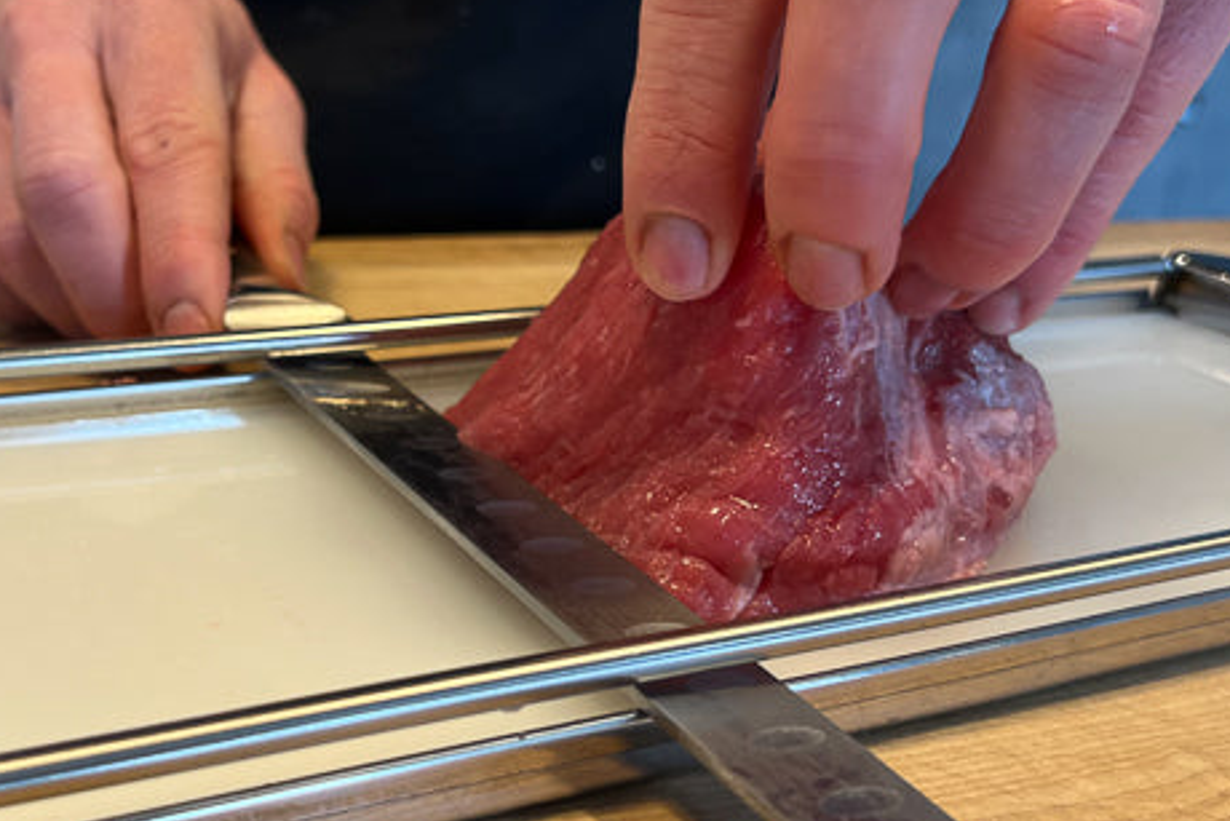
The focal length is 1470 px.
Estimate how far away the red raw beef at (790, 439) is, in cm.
28.1
